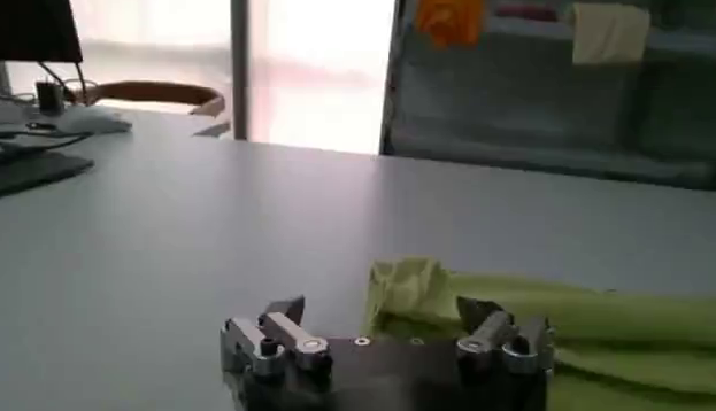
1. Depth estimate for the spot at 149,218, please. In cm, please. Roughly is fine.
roughly 36 cm
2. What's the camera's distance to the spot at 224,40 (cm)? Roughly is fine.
roughly 176 cm
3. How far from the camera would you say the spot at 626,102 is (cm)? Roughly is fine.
roughly 145 cm
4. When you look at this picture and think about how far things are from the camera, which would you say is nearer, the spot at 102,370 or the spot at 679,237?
the spot at 102,370
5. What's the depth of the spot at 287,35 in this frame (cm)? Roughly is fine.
roughly 171 cm
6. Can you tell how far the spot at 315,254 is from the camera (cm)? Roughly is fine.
roughly 32 cm
